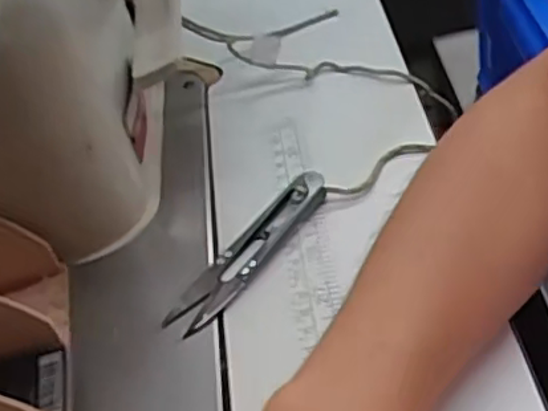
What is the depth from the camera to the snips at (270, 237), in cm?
36.6
